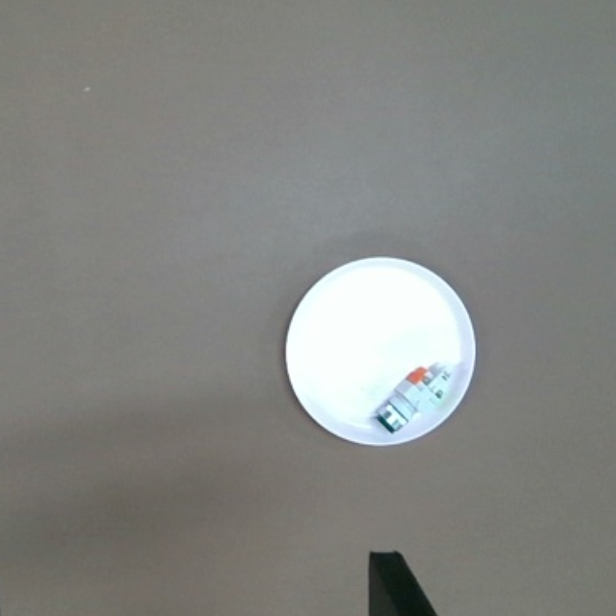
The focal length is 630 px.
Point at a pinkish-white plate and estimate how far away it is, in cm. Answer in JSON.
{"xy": [360, 334], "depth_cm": 63.0}
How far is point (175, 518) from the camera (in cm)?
65.4
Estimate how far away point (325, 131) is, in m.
0.624
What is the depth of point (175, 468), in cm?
65.0
